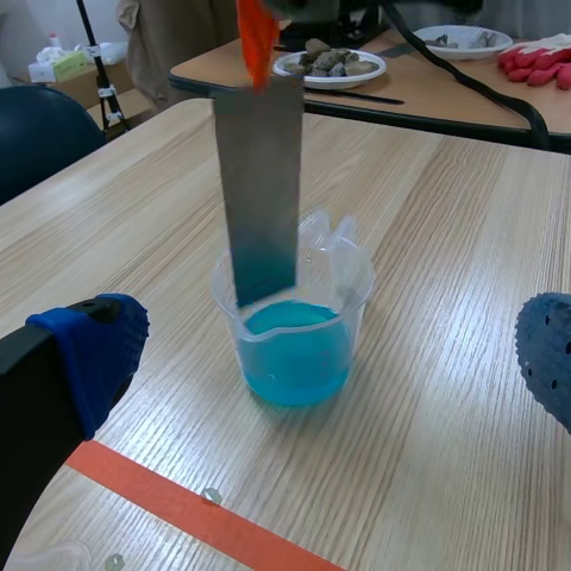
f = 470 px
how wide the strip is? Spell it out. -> four centimetres
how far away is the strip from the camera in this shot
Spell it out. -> twenty-two centimetres
